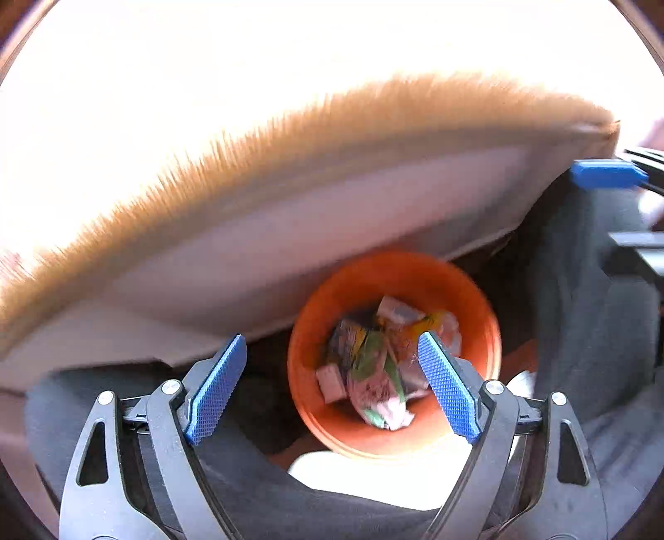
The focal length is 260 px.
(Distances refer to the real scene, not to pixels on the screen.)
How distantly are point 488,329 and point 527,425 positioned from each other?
0.797 ft

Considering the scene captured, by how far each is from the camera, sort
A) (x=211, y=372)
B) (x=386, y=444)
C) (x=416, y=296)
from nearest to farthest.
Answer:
(x=211, y=372)
(x=386, y=444)
(x=416, y=296)

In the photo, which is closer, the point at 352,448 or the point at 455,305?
the point at 352,448

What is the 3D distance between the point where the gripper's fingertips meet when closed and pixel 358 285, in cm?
20.1

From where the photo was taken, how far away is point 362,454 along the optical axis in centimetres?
20.7

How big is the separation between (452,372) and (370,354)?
0.298 meters

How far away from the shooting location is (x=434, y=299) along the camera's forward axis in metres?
0.335

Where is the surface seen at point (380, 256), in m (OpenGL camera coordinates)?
(0.053, 0.016, -0.286)

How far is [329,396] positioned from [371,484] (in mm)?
141

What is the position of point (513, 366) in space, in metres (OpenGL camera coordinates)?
(0.286, -0.153, -0.310)

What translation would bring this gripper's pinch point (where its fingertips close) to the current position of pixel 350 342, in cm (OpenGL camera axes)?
(2.4, -7.4, -24.2)

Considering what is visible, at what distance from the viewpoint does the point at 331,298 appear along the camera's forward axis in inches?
11.80

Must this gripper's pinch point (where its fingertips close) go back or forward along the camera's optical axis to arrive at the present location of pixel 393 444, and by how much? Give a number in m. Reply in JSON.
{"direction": "forward", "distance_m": 0.110}

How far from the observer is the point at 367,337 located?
0.373 m

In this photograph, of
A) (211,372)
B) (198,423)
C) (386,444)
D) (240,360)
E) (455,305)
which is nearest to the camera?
(198,423)

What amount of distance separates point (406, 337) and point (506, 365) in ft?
0.601

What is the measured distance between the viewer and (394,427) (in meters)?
0.289

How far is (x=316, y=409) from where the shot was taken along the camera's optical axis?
249mm

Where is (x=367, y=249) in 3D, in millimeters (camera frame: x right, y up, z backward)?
(33, 20, -258)

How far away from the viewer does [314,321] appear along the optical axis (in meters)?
0.286

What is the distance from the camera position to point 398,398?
0.316m

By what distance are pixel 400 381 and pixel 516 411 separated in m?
0.308

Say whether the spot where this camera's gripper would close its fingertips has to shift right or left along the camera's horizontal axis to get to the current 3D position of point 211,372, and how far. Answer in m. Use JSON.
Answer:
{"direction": "left", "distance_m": 0.043}

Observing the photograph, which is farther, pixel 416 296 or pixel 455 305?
pixel 416 296

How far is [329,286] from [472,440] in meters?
0.233

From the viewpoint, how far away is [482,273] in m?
0.411
